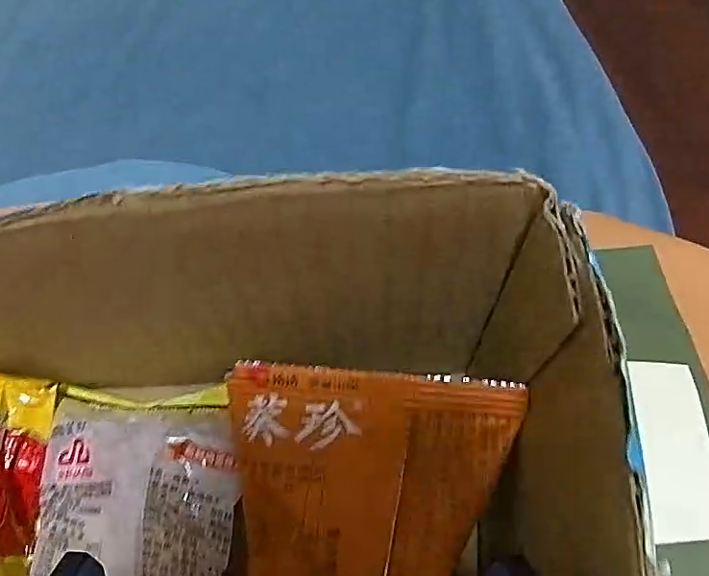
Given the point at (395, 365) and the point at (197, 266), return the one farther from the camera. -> the point at (395, 365)
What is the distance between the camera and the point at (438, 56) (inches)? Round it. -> 26 in
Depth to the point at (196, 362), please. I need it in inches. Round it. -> 7 in
